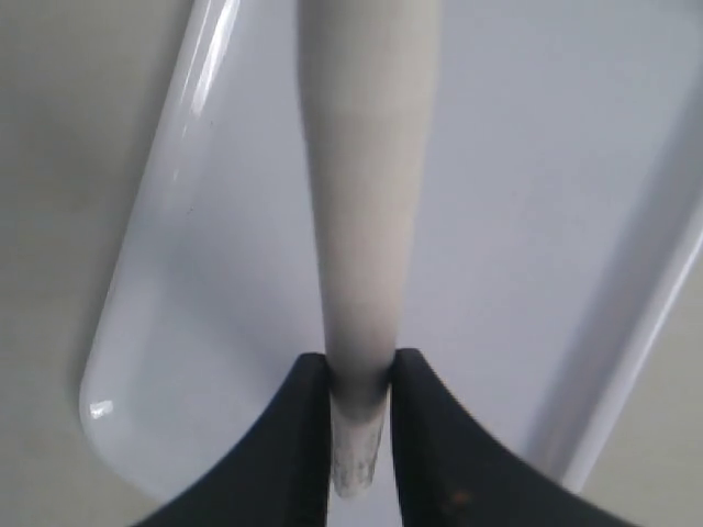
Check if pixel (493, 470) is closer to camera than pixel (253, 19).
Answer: Yes.
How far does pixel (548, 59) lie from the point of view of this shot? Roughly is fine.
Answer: Approx. 0.18m.
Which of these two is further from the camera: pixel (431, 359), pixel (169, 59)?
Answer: Pixel (169, 59).
